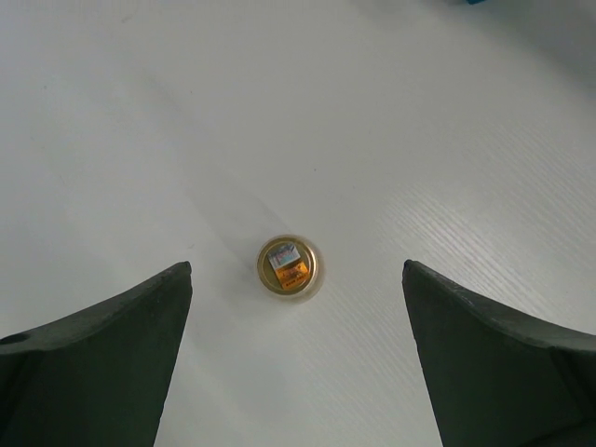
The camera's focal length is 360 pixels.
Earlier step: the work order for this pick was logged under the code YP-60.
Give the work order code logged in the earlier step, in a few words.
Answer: Work order code YP-60
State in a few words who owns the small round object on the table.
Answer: Can't tell from the photo
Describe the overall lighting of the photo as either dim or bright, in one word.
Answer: Dim
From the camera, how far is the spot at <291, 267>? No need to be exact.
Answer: 0.22 metres
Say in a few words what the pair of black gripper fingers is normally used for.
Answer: Grasping and holding objects
